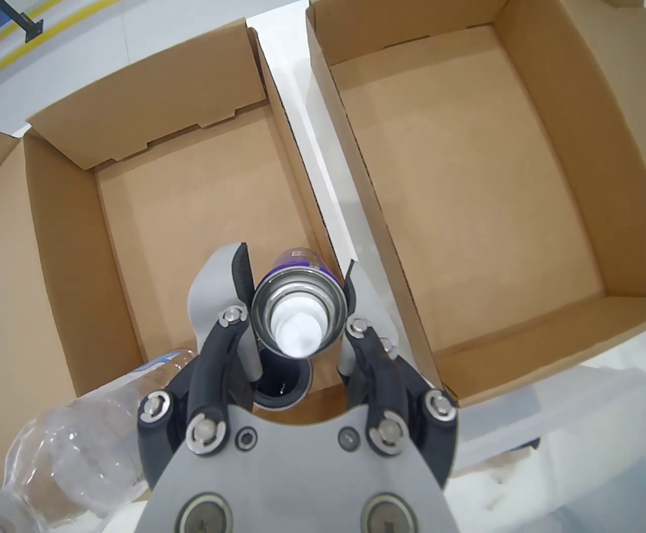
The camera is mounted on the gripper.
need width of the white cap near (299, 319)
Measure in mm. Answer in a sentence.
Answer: To fit around the white cap near (299, 319), the fingers should spread 24 millimeters.
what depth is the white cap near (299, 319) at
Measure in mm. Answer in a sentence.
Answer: The z-distance from the camera to the white cap near (299, 319) is 98 millimeters.
